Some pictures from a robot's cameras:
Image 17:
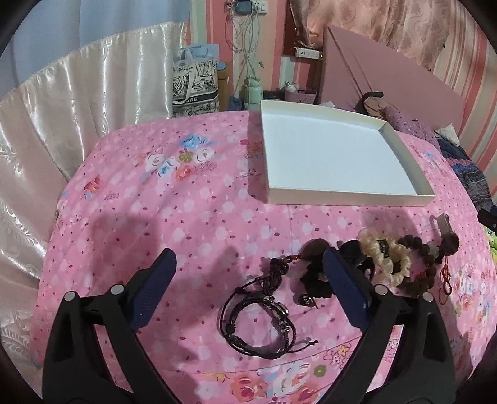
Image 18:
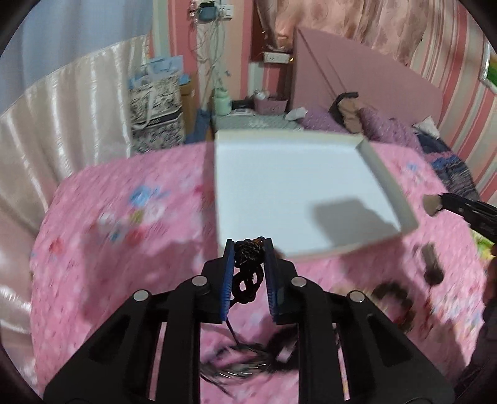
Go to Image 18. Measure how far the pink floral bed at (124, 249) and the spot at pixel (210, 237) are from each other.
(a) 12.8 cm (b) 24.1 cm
a

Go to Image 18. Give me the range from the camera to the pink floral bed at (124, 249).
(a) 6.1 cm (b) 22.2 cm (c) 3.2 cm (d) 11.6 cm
b

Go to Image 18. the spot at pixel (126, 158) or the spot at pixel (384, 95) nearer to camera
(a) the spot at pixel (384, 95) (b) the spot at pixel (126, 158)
b

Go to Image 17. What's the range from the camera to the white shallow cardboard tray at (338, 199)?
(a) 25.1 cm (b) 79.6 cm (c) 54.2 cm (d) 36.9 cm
a

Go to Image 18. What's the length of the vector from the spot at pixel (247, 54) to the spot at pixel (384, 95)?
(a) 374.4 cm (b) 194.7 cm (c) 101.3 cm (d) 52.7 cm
c

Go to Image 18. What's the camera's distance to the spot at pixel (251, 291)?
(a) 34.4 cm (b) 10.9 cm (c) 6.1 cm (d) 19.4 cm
b

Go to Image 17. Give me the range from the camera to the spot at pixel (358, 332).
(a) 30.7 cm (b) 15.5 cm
b

